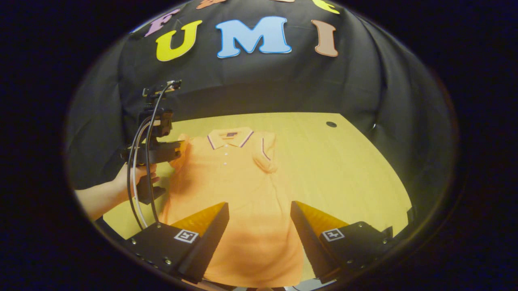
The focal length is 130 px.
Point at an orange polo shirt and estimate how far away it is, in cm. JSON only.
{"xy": [225, 167], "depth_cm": 32.8}
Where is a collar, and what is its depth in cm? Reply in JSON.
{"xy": [241, 132], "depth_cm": 45.2}
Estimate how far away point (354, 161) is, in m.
0.32
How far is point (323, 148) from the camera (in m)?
0.38
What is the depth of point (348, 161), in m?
0.33
